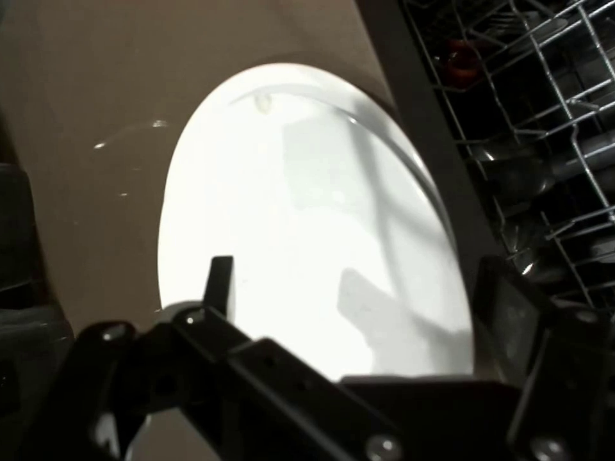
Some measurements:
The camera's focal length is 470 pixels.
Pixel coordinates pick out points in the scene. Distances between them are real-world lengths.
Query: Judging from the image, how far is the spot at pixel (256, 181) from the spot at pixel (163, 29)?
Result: roughly 13.4 cm
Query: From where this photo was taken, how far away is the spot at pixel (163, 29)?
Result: roughly 29.5 cm
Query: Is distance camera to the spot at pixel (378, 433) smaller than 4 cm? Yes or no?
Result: no
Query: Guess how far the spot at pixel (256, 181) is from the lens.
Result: roughly 24.1 cm
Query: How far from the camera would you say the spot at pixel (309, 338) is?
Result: roughly 23.6 cm
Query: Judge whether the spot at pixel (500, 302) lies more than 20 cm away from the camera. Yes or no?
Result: no
